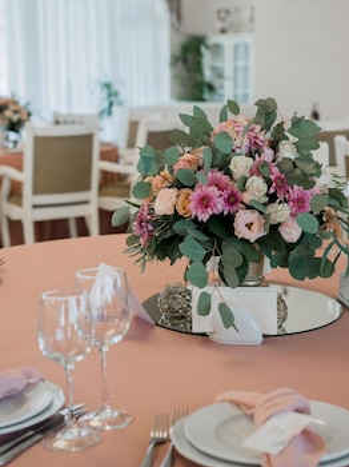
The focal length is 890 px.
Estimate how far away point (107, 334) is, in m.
1.302
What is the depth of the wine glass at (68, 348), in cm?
122.2
